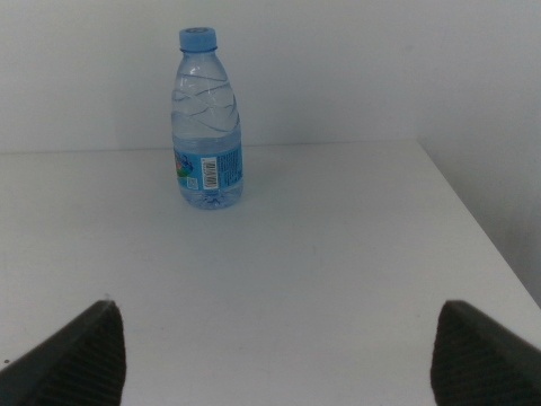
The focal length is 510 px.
Would moving the gripper 0.2 m in its pointing direction leave it still before the bottle? True or false? True
what's the side-to-side gap from the fingers to the bottle
Roughly is fine. Answer in a sentence. The lateral move that lines the hand up with the bottle is 0.05 m to the left.
